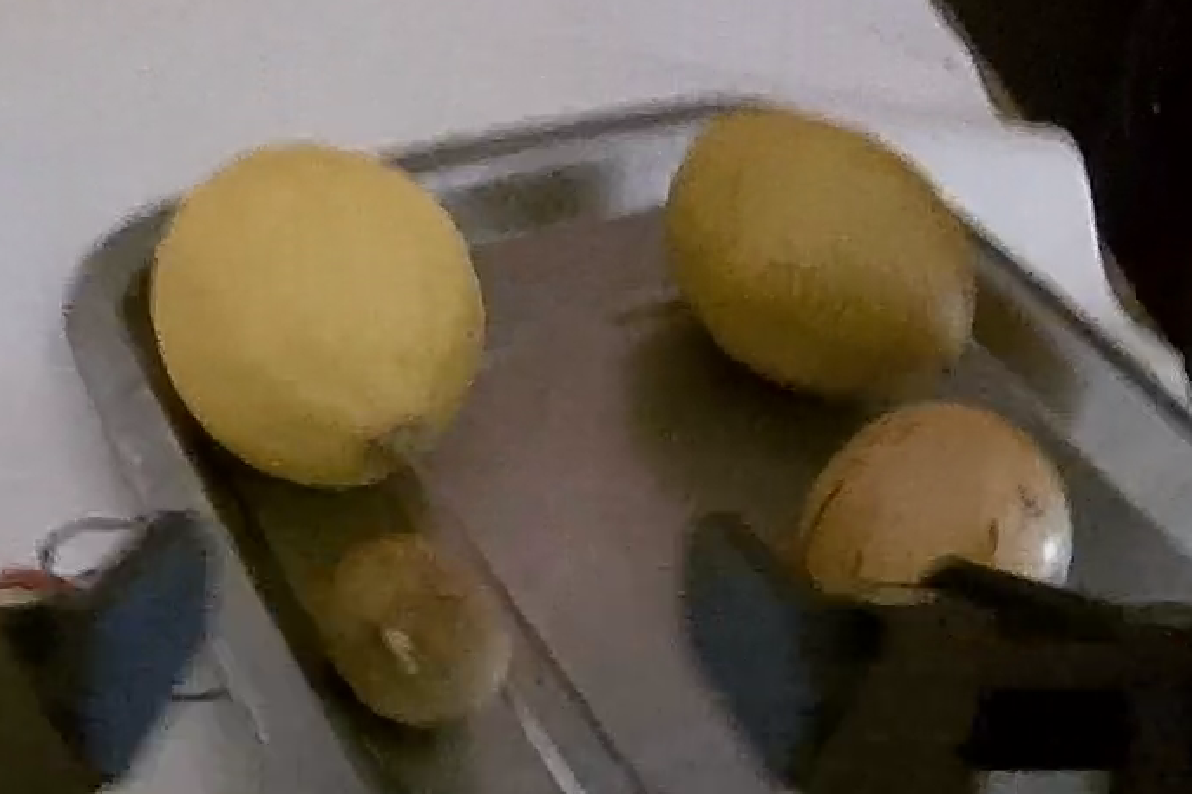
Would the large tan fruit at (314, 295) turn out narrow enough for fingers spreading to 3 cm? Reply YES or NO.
NO

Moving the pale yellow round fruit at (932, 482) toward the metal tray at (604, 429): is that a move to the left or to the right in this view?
left

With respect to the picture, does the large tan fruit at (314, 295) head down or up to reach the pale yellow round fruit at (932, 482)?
down

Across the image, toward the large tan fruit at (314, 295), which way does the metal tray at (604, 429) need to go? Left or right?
left

